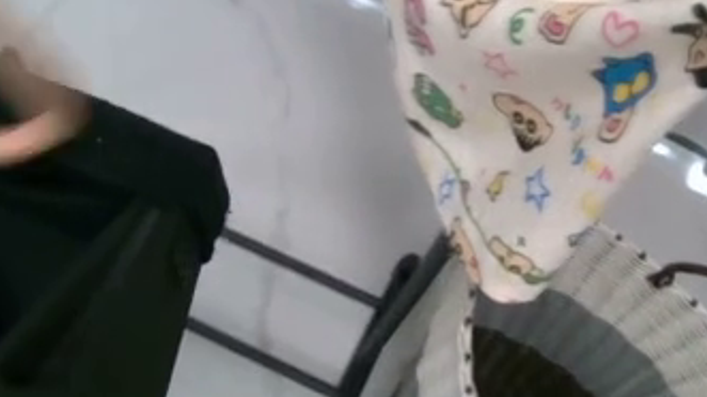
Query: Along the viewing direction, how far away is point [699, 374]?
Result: 77.6 cm.
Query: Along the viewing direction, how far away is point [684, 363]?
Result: 79.0 cm.
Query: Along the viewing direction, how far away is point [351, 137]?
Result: 129.0 cm.
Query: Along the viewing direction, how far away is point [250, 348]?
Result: 105.8 cm.
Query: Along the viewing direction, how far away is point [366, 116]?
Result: 132.2 cm.
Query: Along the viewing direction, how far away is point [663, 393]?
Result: 83.8 cm.
